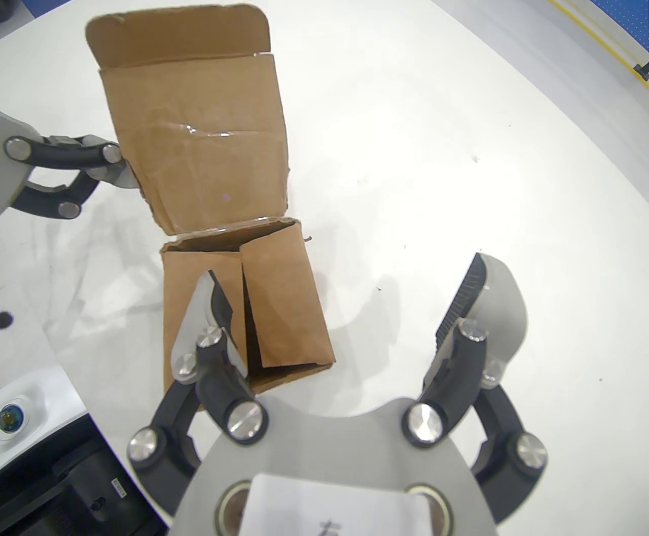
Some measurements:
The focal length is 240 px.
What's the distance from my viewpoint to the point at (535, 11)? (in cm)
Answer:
Maybe 165.5 cm.
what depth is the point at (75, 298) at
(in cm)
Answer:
I'd estimate 17.4 cm.
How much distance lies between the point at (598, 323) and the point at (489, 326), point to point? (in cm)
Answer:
About 27.5 cm apart.
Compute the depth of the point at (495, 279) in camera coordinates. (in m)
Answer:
Roughly 0.080 m from the viewpoint.
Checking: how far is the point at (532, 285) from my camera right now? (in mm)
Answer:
Estimated at 236 mm.
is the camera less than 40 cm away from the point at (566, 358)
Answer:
yes
